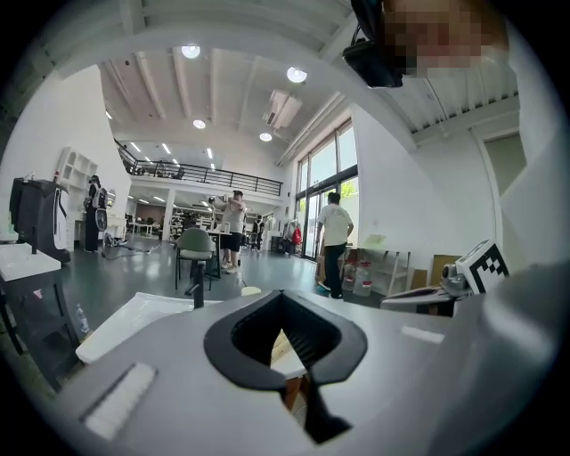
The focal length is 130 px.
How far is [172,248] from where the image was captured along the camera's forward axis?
3578 mm

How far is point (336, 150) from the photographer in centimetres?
385.1

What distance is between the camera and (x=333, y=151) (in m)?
4.090

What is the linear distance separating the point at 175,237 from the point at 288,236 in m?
4.482

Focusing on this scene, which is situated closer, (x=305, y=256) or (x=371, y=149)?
(x=371, y=149)

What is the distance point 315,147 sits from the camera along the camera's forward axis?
5.051m

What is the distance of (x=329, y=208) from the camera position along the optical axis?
1916mm

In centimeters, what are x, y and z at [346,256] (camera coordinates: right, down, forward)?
(121.7, 58.8, 234.3)

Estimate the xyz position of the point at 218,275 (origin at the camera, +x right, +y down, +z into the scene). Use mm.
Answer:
(-1000, 816, 1962)

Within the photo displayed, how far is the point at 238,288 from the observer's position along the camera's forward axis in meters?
1.783

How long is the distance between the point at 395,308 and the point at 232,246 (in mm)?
2755

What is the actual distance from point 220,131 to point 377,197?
7597 millimetres

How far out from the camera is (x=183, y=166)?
611.6 cm

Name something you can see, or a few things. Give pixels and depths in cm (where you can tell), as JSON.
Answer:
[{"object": "chair", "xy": [193, 248], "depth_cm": 141.5}, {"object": "sink", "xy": [134, 316]}]

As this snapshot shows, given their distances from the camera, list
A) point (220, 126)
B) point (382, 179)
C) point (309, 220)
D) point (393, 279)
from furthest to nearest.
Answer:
1. point (220, 126)
2. point (309, 220)
3. point (382, 179)
4. point (393, 279)

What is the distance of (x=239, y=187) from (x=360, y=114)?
565.1 centimetres

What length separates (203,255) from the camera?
164.3cm

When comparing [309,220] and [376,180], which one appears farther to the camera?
[309,220]
